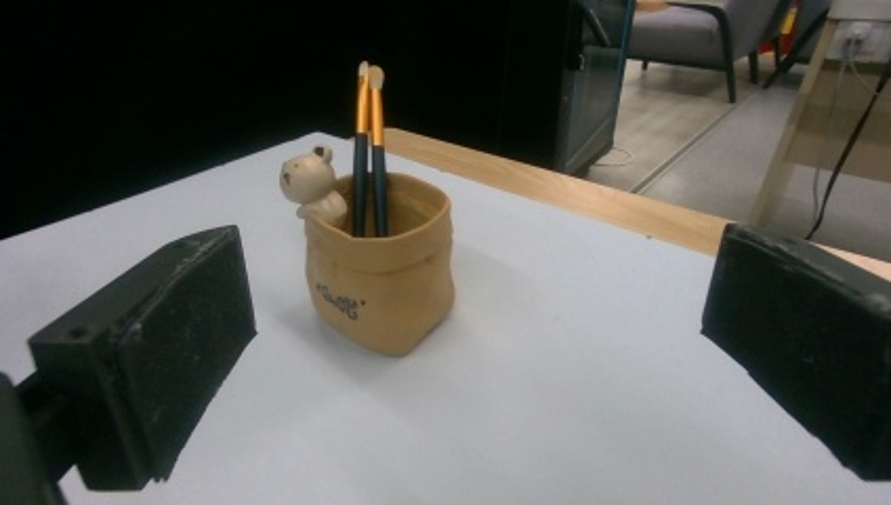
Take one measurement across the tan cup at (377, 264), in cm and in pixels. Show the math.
True size ≈ 7.8 cm
Edges: (305, 269), (448, 261)
Size in the image = √((448 - 305)² + (269 - 261)²) = 143 px
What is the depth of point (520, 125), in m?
1.462
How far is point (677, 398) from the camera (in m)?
0.219
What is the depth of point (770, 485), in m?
0.183
